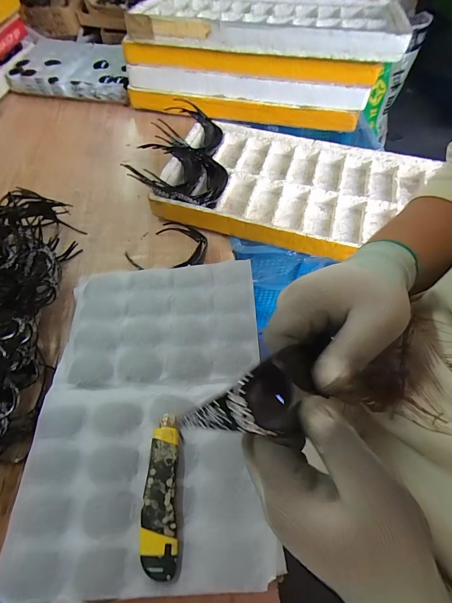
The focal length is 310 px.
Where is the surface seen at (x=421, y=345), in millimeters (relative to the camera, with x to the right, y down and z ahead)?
(147, 33, 234)

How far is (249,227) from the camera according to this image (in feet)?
2.21

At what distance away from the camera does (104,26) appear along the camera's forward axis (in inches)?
43.86

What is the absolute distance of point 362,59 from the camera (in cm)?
79.5

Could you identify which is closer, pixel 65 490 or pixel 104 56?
pixel 65 490

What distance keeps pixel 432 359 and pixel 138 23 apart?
39.39 inches

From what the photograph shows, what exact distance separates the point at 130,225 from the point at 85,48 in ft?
2.69

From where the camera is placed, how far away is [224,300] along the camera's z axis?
49.6 cm

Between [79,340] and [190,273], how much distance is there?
19.9 centimetres

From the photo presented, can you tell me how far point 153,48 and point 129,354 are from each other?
850 mm

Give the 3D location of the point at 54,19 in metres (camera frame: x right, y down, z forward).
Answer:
(-0.612, -1.006, 1.114)

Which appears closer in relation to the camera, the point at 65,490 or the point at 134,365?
the point at 65,490

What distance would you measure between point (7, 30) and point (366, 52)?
1.08 m

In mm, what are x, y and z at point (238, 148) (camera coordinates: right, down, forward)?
(35, -445, 906)

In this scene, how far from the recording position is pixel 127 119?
1005 mm

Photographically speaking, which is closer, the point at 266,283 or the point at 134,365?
the point at 134,365

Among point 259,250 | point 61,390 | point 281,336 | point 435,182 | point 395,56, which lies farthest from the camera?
point 395,56

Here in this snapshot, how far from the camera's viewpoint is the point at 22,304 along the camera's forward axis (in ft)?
1.80

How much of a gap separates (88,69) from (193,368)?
1.12m

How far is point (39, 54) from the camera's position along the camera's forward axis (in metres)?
1.09

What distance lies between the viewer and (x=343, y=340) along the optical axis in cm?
20.2

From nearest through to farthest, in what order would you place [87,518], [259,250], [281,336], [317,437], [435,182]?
[317,437] < [281,336] < [435,182] < [87,518] < [259,250]

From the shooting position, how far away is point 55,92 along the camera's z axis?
3.335ft
